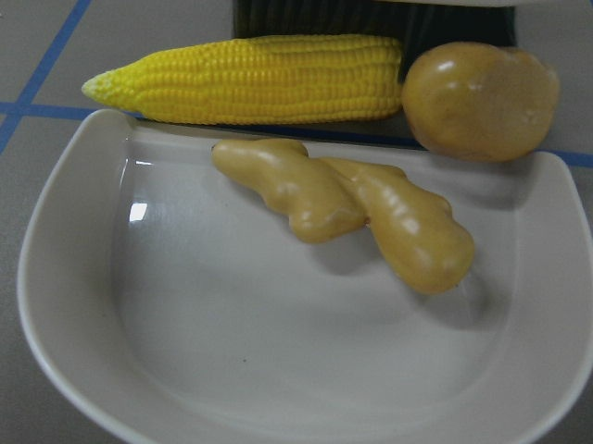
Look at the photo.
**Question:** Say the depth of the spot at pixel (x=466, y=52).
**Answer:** 193 mm

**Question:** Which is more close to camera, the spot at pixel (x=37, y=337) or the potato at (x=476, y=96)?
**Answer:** the spot at pixel (x=37, y=337)

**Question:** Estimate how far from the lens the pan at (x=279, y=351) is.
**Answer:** 191 mm

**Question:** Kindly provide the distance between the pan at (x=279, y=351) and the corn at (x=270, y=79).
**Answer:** 137 mm

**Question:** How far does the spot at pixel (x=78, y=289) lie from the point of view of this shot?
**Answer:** 189 mm

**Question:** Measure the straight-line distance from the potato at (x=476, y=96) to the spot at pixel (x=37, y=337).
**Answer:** 203 mm

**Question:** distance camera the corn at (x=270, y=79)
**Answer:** 225 mm

